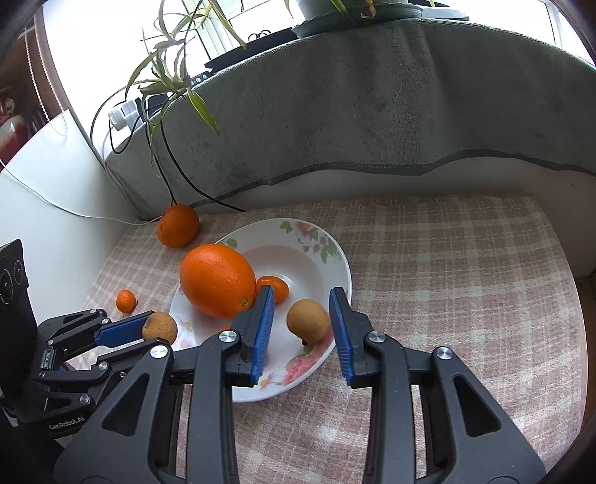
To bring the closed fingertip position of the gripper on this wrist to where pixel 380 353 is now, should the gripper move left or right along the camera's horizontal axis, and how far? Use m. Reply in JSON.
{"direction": "right", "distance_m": 0.027}

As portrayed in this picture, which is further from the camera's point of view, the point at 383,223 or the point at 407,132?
the point at 383,223

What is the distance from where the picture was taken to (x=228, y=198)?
355 millimetres

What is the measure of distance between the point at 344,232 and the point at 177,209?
246 mm

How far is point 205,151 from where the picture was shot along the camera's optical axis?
300 millimetres

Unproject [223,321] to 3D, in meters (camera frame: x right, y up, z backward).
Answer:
(-0.073, -0.083, -0.202)

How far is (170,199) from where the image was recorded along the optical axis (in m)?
0.418

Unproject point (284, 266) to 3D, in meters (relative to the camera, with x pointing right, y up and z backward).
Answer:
(-0.015, -0.030, -0.222)

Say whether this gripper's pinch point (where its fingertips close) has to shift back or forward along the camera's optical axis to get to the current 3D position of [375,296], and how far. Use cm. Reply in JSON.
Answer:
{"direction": "forward", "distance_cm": 5.0}

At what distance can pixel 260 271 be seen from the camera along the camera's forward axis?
0.232 m

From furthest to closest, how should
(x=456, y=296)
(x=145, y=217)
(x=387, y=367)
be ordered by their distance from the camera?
(x=145, y=217), (x=456, y=296), (x=387, y=367)

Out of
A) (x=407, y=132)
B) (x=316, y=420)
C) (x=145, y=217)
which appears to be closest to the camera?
(x=316, y=420)

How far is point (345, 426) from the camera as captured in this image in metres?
0.112

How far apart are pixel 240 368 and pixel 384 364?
48 millimetres

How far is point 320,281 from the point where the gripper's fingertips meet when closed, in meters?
0.058

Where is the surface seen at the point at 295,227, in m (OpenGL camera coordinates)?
(-0.004, 0.008, -0.225)

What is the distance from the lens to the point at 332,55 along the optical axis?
6.35 inches

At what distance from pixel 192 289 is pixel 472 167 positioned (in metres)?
0.310

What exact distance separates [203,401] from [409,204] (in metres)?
0.254

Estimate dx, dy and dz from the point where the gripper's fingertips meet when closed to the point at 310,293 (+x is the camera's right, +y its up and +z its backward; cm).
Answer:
(0.8, -1.3, -6.1)

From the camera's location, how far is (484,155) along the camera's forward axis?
0.178 meters

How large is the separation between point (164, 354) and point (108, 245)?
584 mm

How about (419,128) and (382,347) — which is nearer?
(382,347)

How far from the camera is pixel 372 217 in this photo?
9.53 inches

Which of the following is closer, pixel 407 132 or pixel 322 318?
pixel 322 318

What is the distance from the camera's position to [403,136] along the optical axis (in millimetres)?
175

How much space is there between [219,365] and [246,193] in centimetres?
29.9
